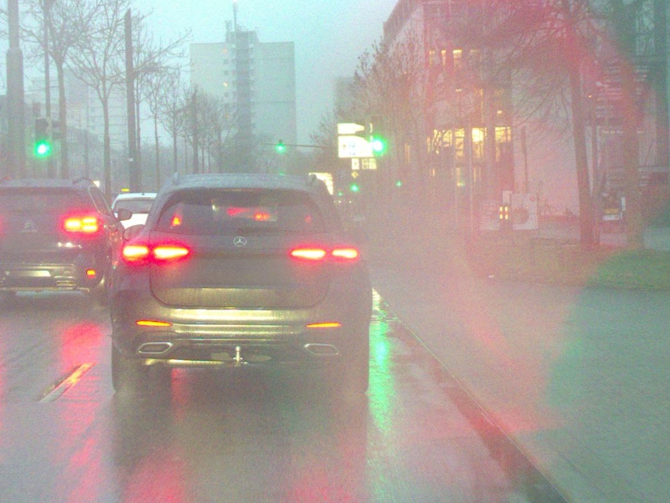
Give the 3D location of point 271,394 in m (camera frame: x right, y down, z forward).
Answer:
(-0.42, 0.95, 12.71)

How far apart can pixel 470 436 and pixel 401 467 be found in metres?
0.51

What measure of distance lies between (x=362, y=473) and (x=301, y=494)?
434 mm

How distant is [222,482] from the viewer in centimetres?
1264

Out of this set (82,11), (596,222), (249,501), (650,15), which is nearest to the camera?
(249,501)

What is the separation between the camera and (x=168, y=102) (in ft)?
41.6

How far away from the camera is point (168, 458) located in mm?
12658

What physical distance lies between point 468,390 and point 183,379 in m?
1.90

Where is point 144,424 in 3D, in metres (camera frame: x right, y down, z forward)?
(-1.26, 1.14, 12.60)

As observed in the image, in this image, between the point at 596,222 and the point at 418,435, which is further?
the point at 596,222

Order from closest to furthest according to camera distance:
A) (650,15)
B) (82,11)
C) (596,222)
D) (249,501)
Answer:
(249,501) < (650,15) < (596,222) < (82,11)

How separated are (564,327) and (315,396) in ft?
25.1

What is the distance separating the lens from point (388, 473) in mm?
12625

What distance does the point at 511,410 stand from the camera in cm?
1295

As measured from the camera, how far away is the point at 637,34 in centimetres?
3146

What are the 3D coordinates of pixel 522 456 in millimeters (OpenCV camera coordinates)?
(1245, 1345, 12637)

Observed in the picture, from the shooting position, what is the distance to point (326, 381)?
1270cm

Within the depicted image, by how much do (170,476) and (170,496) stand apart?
13 centimetres

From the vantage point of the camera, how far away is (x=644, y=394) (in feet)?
44.6

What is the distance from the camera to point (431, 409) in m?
12.7

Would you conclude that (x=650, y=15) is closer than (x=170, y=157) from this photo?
No

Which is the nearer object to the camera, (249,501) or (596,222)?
(249,501)

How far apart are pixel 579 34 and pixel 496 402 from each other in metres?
19.9
